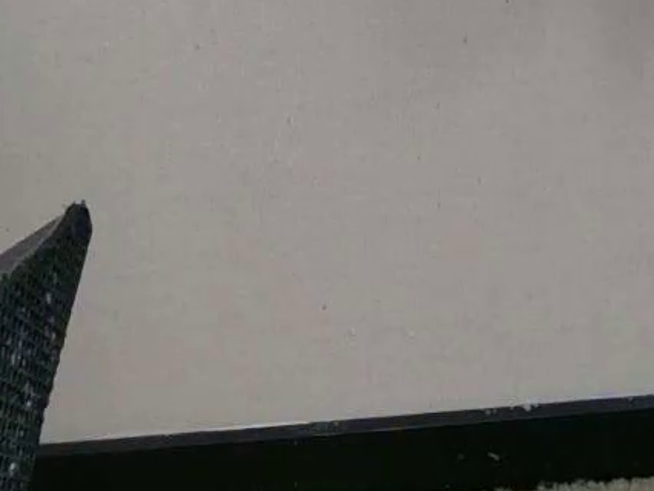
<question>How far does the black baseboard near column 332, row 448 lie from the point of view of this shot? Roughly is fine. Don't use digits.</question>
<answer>Fifty-seven centimetres.</answer>
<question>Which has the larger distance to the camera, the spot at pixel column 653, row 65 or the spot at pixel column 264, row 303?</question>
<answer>The spot at pixel column 264, row 303.</answer>
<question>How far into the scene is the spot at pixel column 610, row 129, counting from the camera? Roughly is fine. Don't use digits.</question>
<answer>Forty-six centimetres.</answer>
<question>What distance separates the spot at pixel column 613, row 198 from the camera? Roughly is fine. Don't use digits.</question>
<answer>Forty-eight centimetres.</answer>
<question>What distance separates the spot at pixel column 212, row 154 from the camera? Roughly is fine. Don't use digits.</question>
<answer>Forty-eight centimetres.</answer>
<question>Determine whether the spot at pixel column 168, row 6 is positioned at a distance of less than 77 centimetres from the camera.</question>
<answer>Yes.</answer>
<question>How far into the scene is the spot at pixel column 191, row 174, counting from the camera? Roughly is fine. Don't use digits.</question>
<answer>Forty-eight centimetres.</answer>
